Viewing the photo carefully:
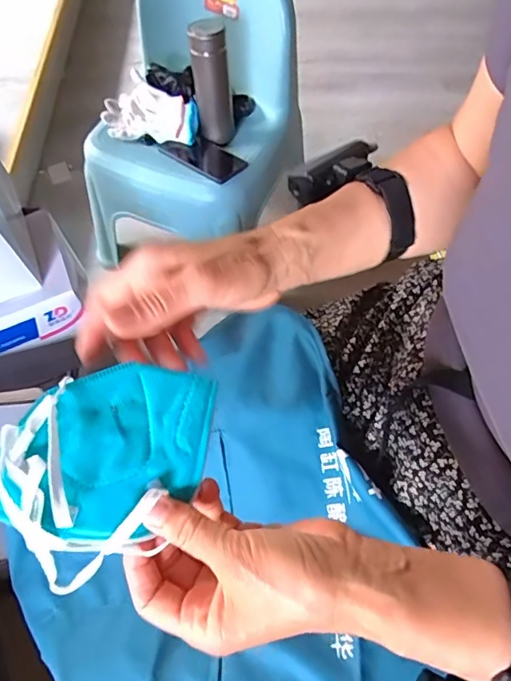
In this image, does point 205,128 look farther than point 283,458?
Yes

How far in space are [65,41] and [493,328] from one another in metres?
1.674

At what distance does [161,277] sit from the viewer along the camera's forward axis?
32.5 centimetres

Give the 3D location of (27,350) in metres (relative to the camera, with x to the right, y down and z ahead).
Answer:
(-0.334, 0.015, 0.751)

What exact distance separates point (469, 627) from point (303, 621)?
0.264 ft

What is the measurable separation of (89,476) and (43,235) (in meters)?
0.652

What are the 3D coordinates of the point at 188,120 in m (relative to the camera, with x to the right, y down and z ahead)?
(-0.117, -0.383, 0.901)

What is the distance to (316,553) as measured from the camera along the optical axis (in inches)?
9.94

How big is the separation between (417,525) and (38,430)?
0.297 m

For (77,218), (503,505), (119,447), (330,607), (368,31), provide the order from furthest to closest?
(368,31) > (77,218) > (503,505) > (119,447) > (330,607)

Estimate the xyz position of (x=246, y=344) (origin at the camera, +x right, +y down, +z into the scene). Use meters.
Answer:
(-0.008, 0.004, 0.482)

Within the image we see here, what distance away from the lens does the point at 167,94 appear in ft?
2.966

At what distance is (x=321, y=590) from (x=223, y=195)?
74.7 centimetres

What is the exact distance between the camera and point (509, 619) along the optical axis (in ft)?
0.802

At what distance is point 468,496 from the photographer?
353 millimetres

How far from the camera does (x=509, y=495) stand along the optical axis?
1.090 feet

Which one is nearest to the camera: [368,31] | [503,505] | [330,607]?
[330,607]

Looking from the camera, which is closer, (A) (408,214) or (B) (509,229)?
(B) (509,229)

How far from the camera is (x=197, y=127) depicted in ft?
2.998

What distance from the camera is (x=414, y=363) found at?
412 millimetres

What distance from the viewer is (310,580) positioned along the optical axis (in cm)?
24.4

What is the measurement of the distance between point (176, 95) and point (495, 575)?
886 millimetres

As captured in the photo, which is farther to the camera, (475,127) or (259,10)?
(259,10)
